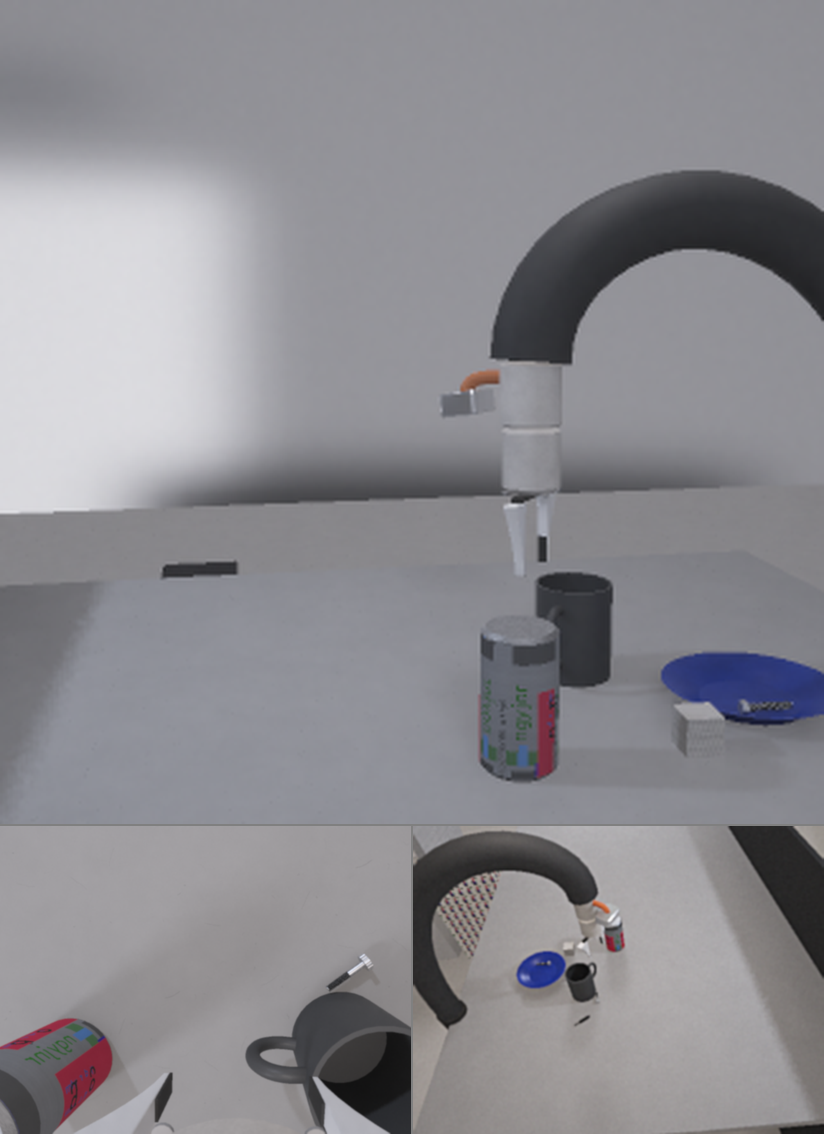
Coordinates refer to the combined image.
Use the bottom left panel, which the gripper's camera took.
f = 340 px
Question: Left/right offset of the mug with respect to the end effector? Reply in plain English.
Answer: I need to move sideways to line up with the mug, and the move is 101 millimeters right.

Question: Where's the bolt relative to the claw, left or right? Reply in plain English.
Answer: To center on the bolt, the arm must translate right.

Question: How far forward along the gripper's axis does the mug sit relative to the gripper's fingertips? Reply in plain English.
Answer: Projected onto the approach axis, the distance from the fingertips to the mug comes to 123 millimeters.

